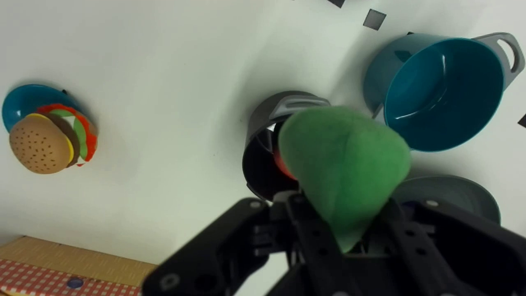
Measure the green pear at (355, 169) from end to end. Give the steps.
Real size ≈ 5.5 cm
Endpoints: (314, 107), (381, 208)
Apparent size = √((381 - 314)² + (208 - 107)²) = 121 px
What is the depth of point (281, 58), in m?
0.350
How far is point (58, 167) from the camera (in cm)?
33.0
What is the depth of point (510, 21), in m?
0.341
